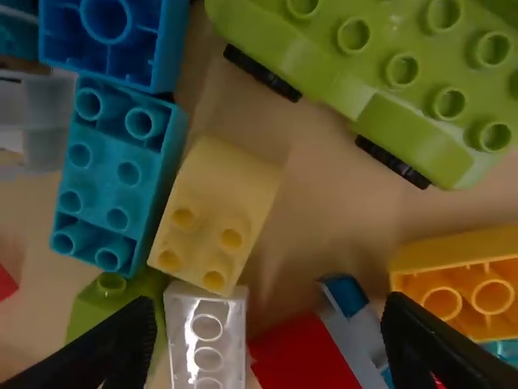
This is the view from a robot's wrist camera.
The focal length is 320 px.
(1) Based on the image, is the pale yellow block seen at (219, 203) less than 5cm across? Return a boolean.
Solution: True
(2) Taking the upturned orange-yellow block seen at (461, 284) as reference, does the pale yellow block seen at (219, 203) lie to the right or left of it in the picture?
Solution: Left.
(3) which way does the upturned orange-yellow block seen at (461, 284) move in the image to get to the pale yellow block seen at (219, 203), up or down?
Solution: Up.
